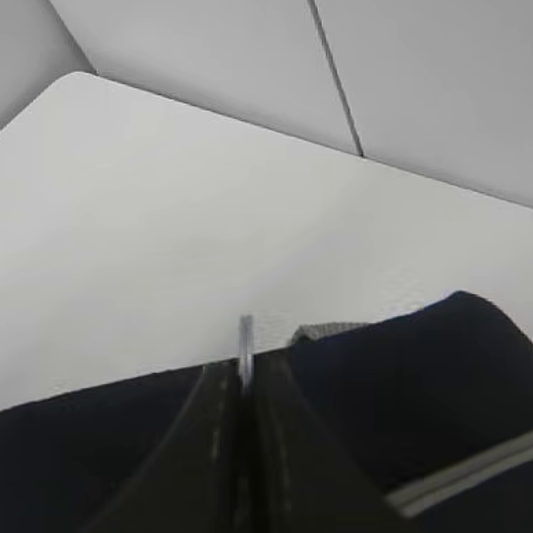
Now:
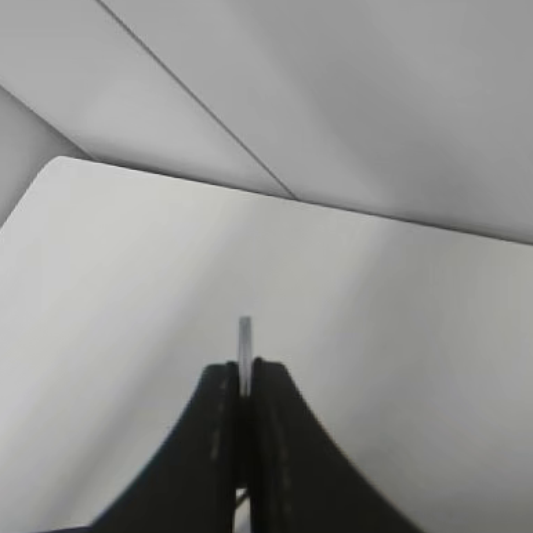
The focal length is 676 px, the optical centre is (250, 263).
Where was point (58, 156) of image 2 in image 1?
[76, 71]
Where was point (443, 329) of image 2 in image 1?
[510, 278]
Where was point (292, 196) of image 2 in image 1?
[354, 155]
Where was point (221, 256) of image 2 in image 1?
[280, 193]
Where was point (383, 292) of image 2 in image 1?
[452, 243]
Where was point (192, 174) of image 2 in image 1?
[240, 118]
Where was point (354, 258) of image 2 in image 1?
[423, 214]
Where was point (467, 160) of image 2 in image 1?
out of view
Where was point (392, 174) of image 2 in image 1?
[493, 146]
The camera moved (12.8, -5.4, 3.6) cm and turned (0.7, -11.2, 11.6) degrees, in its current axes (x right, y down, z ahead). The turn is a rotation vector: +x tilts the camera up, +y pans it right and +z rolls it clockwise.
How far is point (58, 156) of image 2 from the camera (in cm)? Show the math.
In image 1: (76, 71)
Lens distortion: small
Corrected for the turn = (76, 71) rotated by (-0.7, 11.2, -11.6) degrees = (179, 111)
Parallax in x = 179 - 58 = 121 px
Pixels from centre = 179 - 250 = -71 px
Depth = (focal length * move right - pixels from centre * move ahead) / parallax = (676 * 12.8 - (-71) * 3.6) / 121 = (8652.8 - (-255.6)) / 121 = 8908.4 / 121 = 73.6 cm
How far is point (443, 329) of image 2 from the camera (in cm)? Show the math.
In image 1: (510, 278)
Lens distortion: small
Corrected for the turn = (510, 278) rotated by (-0.7, 11.2, -11.6) degrees = (674, 216)
Parallax in x = 674 - 443 = 231 px
Pixels from centre = 674 - 250 = 424 px
Depth = (focal length * move right - pixels from centre * move ahead) / parallax = (676 * 12.8 - 424 * 3.6) / 231 = (8652.8 - 1526.4) / 231 = 7126.4 / 231 = 30.9 cm
